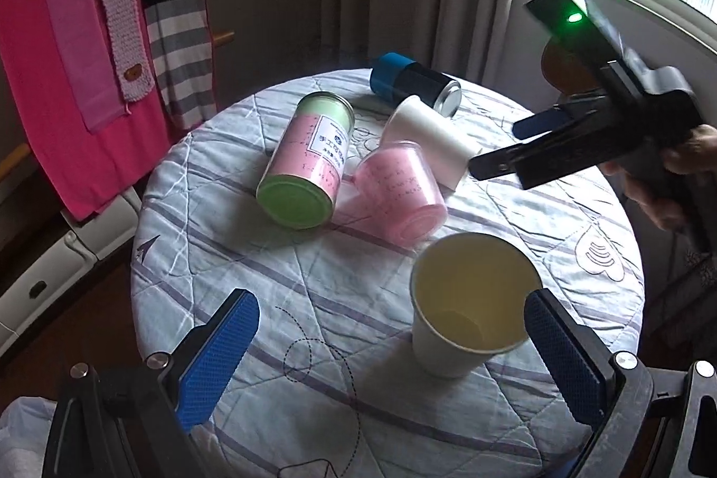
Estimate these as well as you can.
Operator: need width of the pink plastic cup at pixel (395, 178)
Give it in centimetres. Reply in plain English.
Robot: I'd estimate 5.9 cm.
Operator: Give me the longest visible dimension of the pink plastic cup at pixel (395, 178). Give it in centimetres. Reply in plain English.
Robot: 8.4 cm or so.
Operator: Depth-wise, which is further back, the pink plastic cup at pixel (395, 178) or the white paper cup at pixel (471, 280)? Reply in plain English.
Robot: The pink plastic cup is more distant.
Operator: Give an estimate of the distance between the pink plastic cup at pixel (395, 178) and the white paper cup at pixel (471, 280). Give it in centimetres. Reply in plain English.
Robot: Around 10.1 cm.
